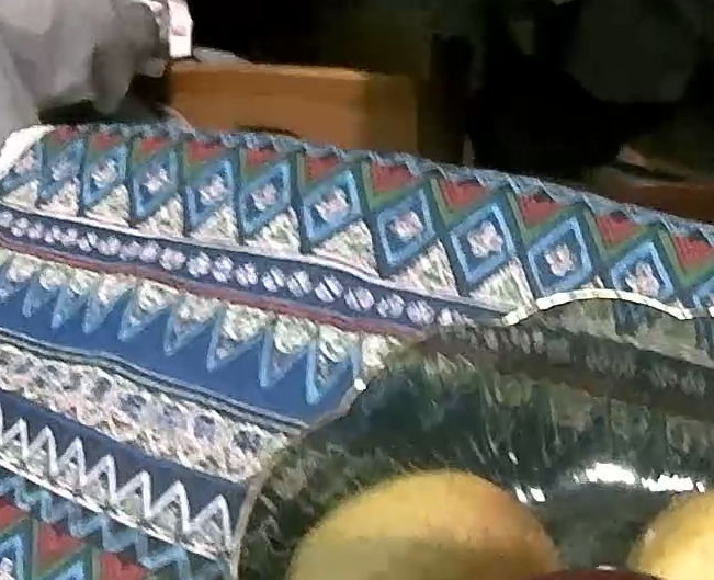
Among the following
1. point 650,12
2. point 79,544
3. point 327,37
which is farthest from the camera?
point 327,37

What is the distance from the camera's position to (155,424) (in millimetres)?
262

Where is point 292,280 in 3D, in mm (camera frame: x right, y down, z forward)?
(-28, -5, 296)

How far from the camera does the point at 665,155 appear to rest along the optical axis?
0.74m

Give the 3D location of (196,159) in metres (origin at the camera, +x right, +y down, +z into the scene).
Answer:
(-0.088, -0.072, 0.353)

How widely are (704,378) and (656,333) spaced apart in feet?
0.09

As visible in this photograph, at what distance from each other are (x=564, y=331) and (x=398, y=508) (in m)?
0.10

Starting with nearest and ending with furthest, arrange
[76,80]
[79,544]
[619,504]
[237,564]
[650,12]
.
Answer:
[237,564], [619,504], [79,544], [650,12], [76,80]

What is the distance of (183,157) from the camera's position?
356 mm

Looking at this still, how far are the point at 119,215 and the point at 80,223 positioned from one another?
2.4cm

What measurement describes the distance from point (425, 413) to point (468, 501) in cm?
5.5

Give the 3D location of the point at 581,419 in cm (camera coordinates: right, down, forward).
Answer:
(8.1, 4.6, 22.9)

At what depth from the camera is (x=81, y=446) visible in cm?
25.9

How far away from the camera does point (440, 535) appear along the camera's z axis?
15.3 cm

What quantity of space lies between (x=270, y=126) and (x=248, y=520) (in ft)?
2.23

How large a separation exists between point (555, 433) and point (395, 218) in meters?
0.13

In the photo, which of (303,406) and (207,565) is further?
(303,406)

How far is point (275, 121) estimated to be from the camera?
0.80m

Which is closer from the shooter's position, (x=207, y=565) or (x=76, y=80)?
(x=207, y=565)

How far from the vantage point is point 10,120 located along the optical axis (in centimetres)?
41.3

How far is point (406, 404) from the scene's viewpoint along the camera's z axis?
211 millimetres

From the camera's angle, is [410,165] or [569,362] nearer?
[569,362]

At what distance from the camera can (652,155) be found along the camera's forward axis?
742mm
